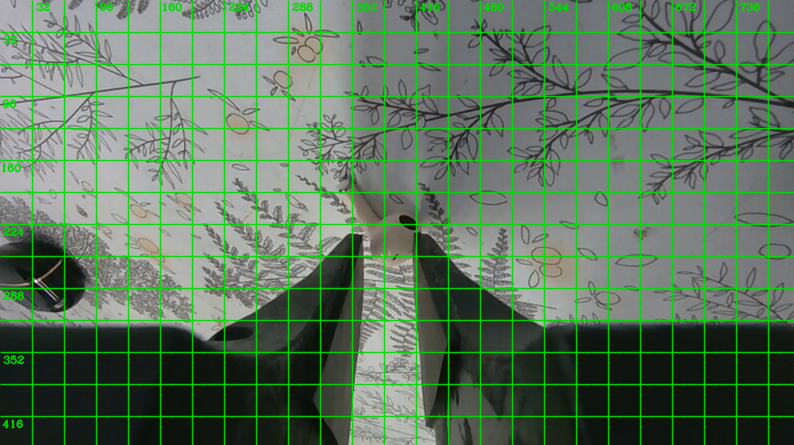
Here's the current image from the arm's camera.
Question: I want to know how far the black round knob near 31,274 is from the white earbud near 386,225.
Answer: 215 millimeters.

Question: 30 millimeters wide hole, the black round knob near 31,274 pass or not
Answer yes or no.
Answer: No.

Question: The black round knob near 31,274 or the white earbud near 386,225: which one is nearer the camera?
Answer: The white earbud.

